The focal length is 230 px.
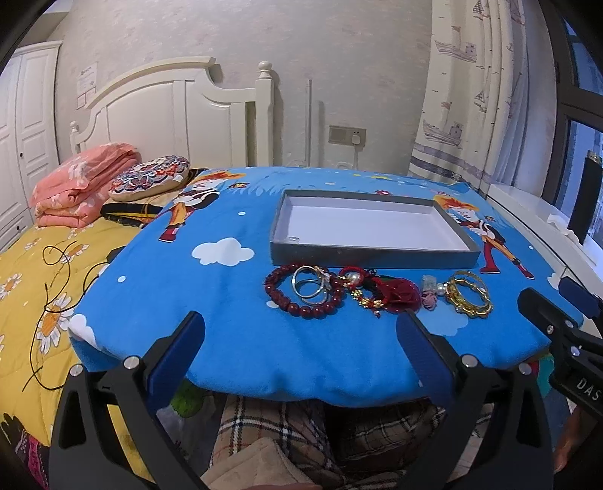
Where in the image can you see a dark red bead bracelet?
(281, 298)

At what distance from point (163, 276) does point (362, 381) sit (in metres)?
0.25

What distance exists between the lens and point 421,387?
0.15 meters

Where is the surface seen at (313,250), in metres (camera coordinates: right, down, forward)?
(0.015, 0.002, 0.262)

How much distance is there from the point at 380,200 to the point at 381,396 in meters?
0.33

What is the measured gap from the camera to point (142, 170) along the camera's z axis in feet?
2.51

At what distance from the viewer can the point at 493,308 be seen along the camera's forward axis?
0.686ft

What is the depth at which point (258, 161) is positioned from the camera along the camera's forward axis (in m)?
1.04

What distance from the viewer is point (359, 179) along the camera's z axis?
56.5 centimetres

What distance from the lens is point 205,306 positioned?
0.22 metres

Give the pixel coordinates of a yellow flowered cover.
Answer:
(34, 279)

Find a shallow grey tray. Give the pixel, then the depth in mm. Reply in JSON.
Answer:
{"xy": [373, 260], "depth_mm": 267}

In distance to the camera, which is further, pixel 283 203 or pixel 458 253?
pixel 283 203

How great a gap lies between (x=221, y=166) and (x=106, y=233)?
2.122 feet

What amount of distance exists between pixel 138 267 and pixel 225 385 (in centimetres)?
21.0

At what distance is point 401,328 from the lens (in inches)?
4.12

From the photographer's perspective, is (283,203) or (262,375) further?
(283,203)

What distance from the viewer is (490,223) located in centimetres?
40.8

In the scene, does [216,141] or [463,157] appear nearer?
[463,157]

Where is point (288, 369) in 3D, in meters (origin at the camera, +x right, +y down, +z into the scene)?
(-0.009, 0.097, 0.168)
